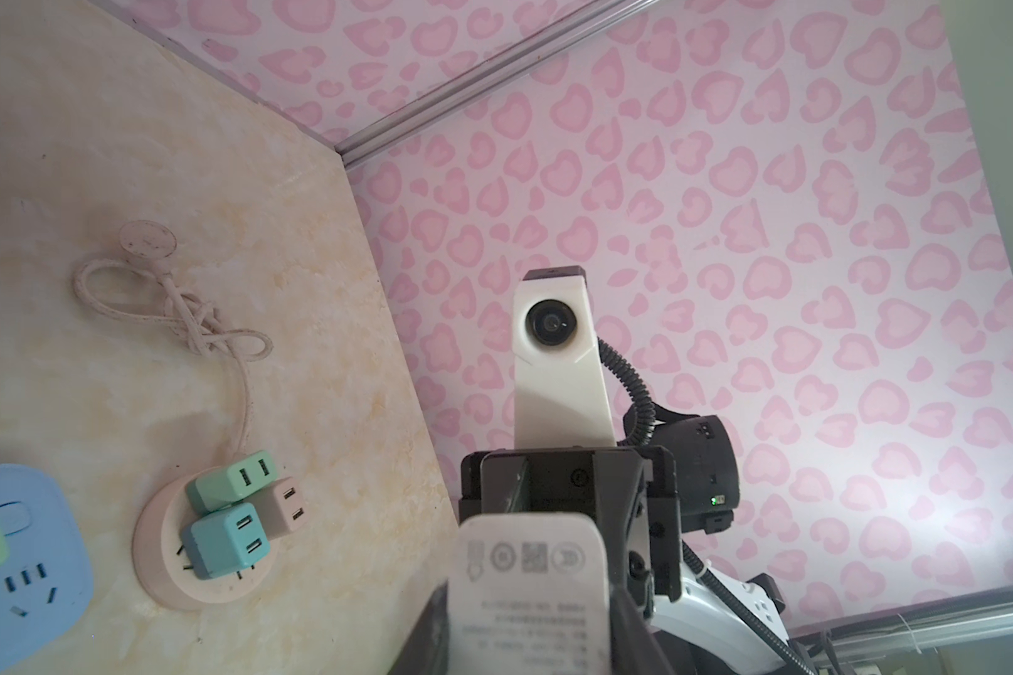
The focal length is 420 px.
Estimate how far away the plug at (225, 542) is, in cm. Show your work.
True span ~ 4.3 cm
Opposite edges: (214, 512), (236, 571)
Apparent span = sqrt((236 - 214)**2 + (571 - 512)**2) = 63 px
Depth = focal length * true span / apparent span = 420 * 4.3 / 63 = 28.7 cm
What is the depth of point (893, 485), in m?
0.670
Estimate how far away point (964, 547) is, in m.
0.656
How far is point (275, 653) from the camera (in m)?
0.379
